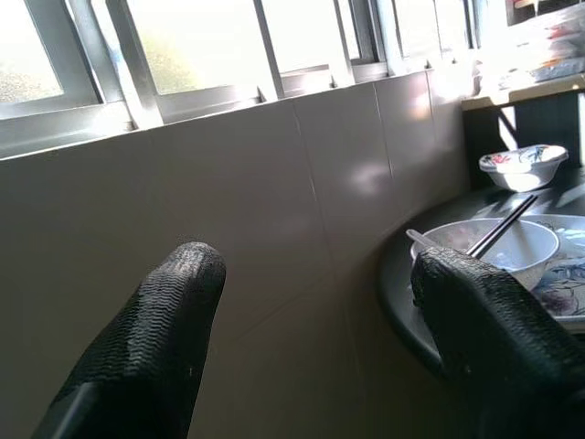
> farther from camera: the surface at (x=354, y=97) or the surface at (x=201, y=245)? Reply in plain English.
Looks like the surface at (x=354, y=97).
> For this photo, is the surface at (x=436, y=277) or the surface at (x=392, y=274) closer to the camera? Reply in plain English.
The surface at (x=436, y=277) sits closer.
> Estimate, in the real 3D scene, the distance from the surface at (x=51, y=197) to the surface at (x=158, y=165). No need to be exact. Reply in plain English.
~9cm
